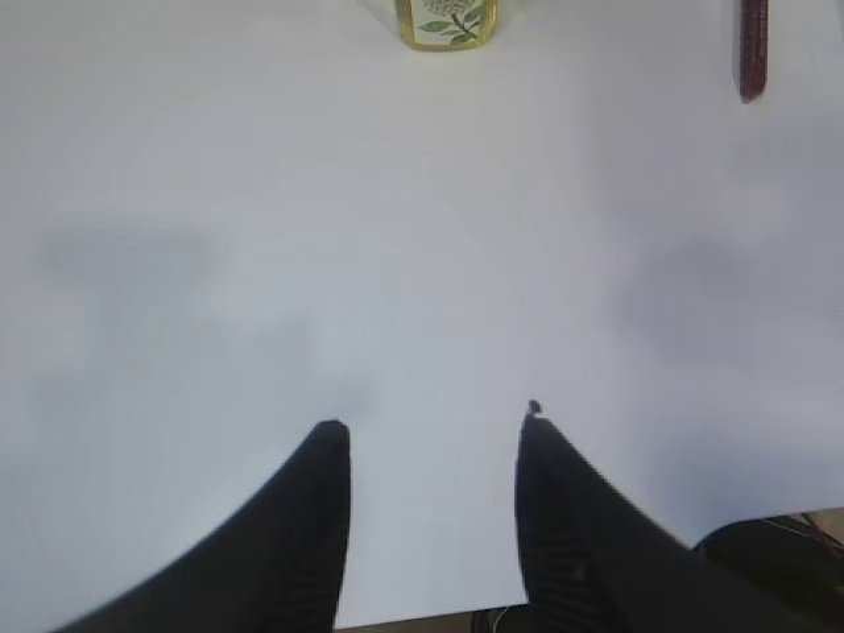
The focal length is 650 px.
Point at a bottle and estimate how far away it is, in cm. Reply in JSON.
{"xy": [431, 25], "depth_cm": 37.2}
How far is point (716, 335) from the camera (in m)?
0.352
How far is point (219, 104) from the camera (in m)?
0.393
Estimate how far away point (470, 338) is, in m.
0.355
